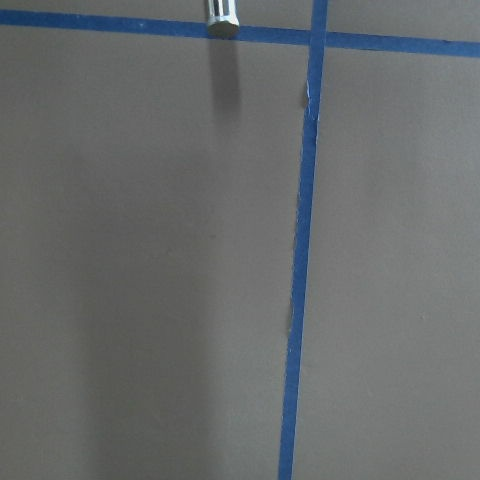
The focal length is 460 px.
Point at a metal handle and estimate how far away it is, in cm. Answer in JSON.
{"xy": [226, 29], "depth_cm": 25.9}
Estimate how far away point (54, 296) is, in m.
0.320
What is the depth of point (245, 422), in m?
0.328
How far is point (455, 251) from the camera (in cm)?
32.2
